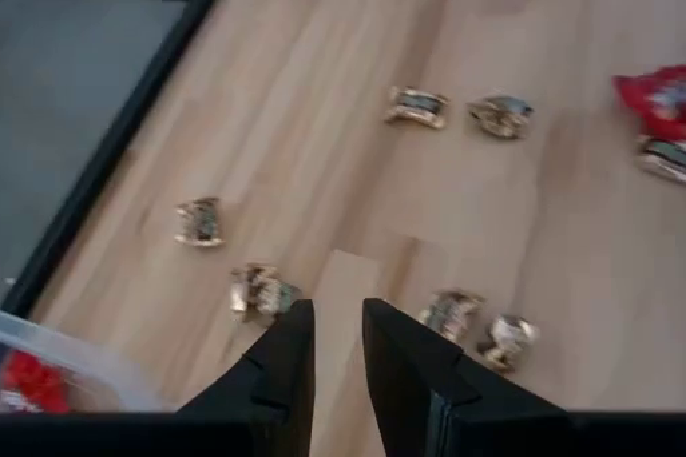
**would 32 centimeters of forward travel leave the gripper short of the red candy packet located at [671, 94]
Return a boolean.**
false

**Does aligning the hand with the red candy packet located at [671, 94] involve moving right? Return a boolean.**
true

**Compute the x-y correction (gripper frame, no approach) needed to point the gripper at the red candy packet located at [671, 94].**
right 25.6 centimeters, up 5.2 centimeters

